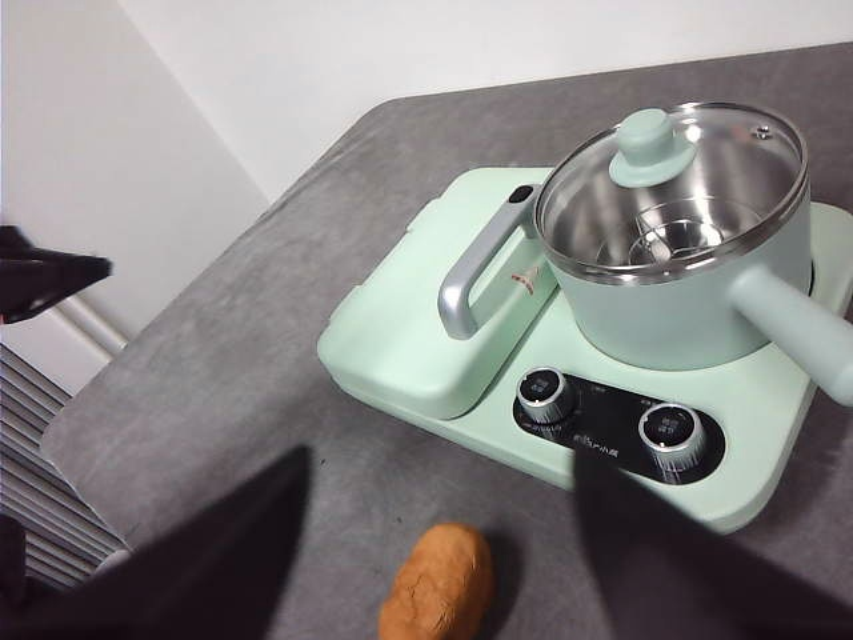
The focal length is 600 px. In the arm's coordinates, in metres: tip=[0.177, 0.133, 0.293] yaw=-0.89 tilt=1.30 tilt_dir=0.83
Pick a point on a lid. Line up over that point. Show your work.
Lid: at (676, 190)
Going straight down, the gripper lands: below the image
Error right in the image ≈ 0.099 m
Error up in the image ≈ 0.263 m
Image right, in the arm's axes = (cos(yaw), sin(yaw)) = (cos(-0.89), sin(-0.89)) = (0.629, -0.777)
Image up, in the arm's axes = (-sin(yaw), cos(yaw)) = (0.777, 0.629)
Move = error right × image right + error up × image up = 0.099 × (0.629, -0.777) + 0.263 × (0.777, 0.629) = (0.267, 0.089) m
New position = tip + move = (0.177, 0.133) + (0.267, 0.089) = (0.444, 0.222) m
Length of the move = √(0.267² + 0.089²) = 0.281 m
Already lined up (within 0.02 m)? 0.281 ≥ 0.02, so no
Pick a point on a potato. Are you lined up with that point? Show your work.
Potato: at (443, 590)
Going straight down, the gripper lands: below the image
Error right in the image ≈ -0.110 m
Error up in the image ≈ 0.102 m
Image right, in the arm's axes = (cos(yaw), sin(yaw)) = (cos(-0.89), sin(-0.89)) = (0.629, -0.777)
Image up, in the arm's axes = (-sin(yaw), cos(yaw)) = (0.777, 0.629)
Move = error right × image right + error up × image up = -0.110 × (0.629, -0.777) + 0.102 × (0.777, 0.629) = (0.010, 0.150) m
New position = tip + move = (0.177, 0.133) + (0.010, 0.150) = (0.187, 0.283) m
Length of the move = √(0.010² + 0.150²) = 0.150 m
Lined up (within 0.02 m)? 0.150 ≥ 0.02, so no
